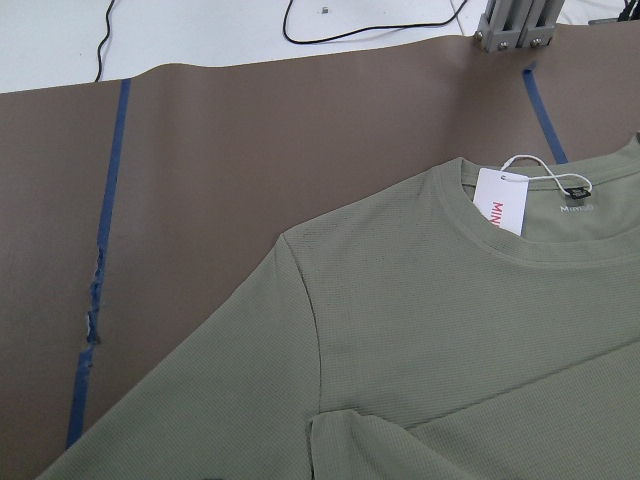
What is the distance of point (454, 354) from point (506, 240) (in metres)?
0.10

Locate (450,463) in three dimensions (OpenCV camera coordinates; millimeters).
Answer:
(81, 140, 288)

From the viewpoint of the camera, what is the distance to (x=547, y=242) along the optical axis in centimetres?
36.2

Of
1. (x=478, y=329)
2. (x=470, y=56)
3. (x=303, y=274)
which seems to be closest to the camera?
(x=478, y=329)

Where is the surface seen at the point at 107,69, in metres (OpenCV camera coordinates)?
(-0.300, -0.237, 0.648)

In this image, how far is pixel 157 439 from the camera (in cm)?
31.2

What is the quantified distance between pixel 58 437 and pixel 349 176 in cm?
29.5

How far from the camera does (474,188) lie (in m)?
0.39

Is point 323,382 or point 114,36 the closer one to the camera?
point 323,382

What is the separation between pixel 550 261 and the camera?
35.4cm

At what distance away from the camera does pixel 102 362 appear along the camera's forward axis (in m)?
0.34

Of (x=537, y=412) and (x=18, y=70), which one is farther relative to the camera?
(x=18, y=70)

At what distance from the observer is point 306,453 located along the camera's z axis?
301 mm

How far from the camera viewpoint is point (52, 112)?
0.47m

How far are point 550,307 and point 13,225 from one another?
0.45m

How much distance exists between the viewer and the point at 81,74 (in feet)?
2.11

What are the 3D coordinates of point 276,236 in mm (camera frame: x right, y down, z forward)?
(-37, -2, 381)

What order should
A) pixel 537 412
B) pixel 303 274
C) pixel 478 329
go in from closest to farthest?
1. pixel 537 412
2. pixel 478 329
3. pixel 303 274

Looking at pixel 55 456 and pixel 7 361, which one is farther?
pixel 7 361

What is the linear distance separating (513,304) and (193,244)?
254 millimetres

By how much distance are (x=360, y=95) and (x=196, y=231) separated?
0.20 metres

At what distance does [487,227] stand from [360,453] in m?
0.20

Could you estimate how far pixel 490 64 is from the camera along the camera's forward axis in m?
0.46
